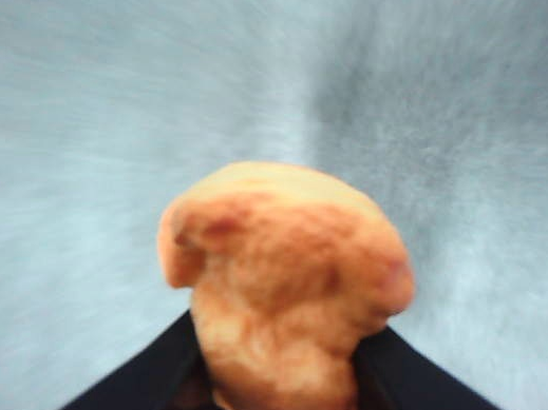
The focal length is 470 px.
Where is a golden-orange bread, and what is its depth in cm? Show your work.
Pixel: (283, 277)
Endpoints: (197, 335), (406, 250)
Apparent span = sqrt((406 - 197)^2 + (335 - 250)^2) = 226 px
True span: about 4.0 cm
Depth = focal length * true span / apparent span = 470 * 4.0 / 226 = 8.3 cm
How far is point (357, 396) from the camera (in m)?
0.087
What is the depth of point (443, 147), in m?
0.163
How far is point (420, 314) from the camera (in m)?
0.177
